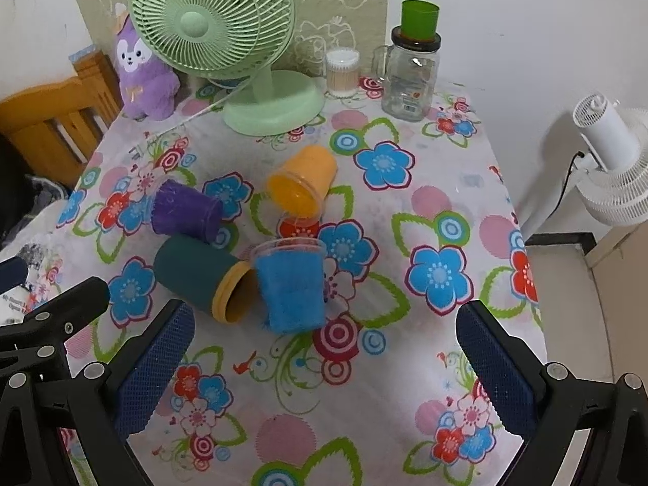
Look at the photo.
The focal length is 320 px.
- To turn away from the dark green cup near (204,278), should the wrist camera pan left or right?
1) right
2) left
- 1)
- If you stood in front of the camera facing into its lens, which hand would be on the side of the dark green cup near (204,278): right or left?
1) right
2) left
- 1)
